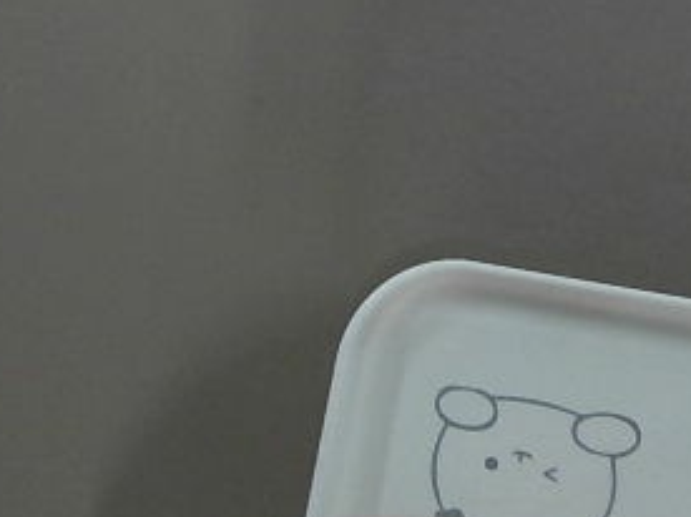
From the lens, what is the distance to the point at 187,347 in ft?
1.217

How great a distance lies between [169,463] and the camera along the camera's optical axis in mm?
369

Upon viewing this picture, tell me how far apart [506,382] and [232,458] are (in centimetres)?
8.6

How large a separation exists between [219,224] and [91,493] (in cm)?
9.0

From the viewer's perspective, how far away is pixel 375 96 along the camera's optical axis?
36.2 centimetres

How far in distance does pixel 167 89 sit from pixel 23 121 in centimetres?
5.0

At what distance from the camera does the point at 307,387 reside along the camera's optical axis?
0.359m

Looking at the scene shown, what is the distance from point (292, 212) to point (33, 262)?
0.086m

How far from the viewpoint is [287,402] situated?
0.360m

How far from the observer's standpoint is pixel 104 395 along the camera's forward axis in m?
0.376

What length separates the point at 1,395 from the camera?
1.265 ft

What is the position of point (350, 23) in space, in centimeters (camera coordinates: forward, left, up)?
(36.6, -0.1, 7.5)

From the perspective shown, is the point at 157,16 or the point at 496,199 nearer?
the point at 496,199

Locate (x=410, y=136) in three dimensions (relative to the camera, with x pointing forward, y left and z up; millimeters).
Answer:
(358, -20, 38)

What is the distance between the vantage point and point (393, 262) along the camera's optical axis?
0.356 meters

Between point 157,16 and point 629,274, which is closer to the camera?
point 629,274

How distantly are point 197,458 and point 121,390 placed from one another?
0.106 feet

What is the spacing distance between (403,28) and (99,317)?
0.131 meters

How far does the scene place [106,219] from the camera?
0.382 m

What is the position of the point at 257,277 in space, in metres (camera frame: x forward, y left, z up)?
(0.367, 0.027, -0.005)
